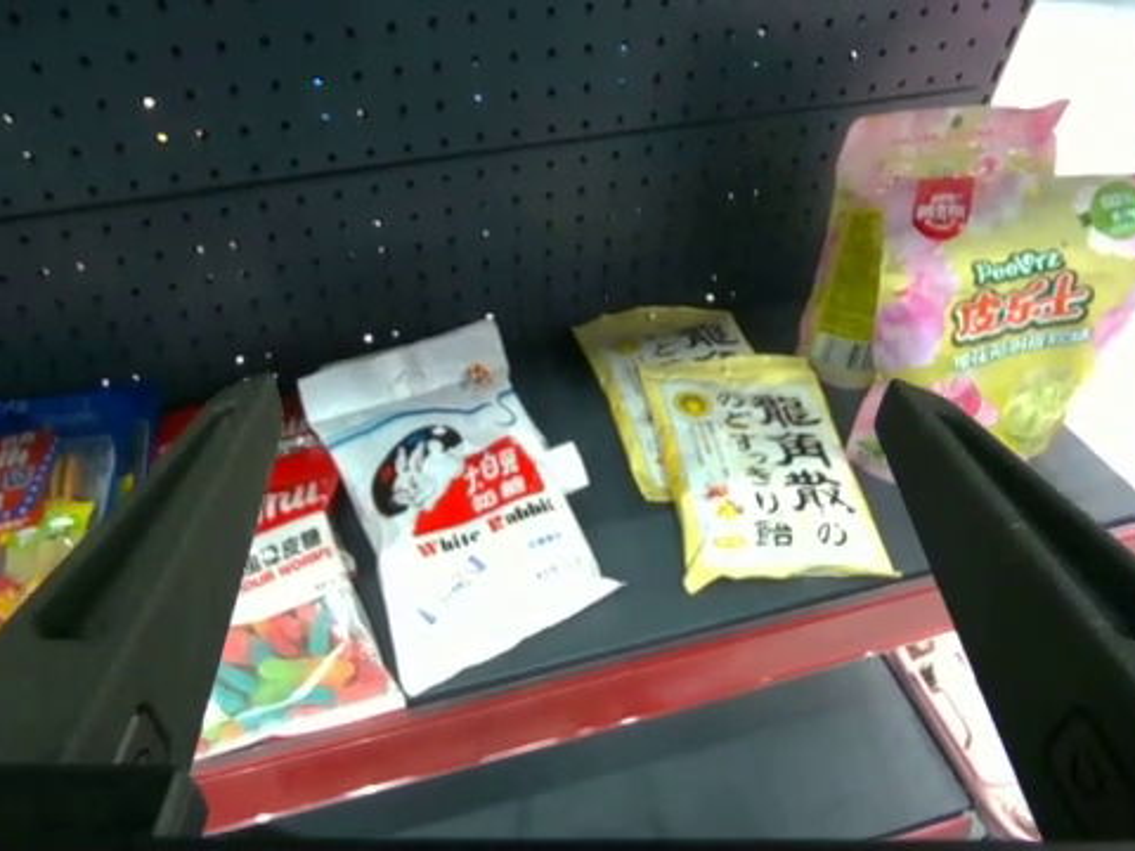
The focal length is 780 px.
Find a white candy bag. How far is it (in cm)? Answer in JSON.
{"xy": [457, 495], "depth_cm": 48.3}
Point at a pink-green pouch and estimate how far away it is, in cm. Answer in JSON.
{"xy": [977, 261], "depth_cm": 45.4}
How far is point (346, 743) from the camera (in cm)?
42.6
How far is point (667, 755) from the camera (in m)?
0.807
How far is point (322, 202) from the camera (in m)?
0.529
